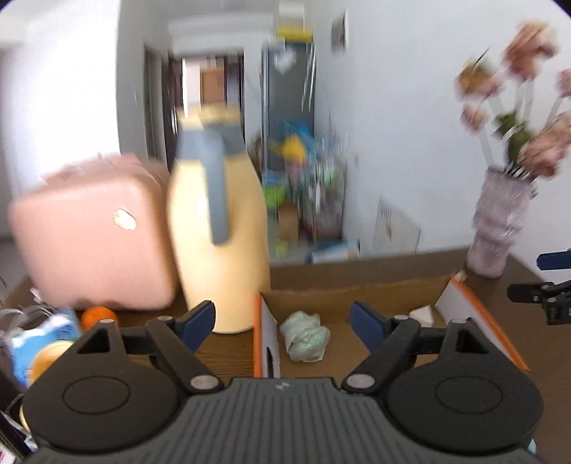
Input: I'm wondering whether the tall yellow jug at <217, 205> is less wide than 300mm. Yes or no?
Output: yes
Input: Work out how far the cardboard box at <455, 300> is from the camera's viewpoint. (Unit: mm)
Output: 367mm
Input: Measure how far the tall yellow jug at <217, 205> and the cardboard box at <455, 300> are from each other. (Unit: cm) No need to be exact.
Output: 39cm
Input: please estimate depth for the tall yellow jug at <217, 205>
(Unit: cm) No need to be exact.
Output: 26cm
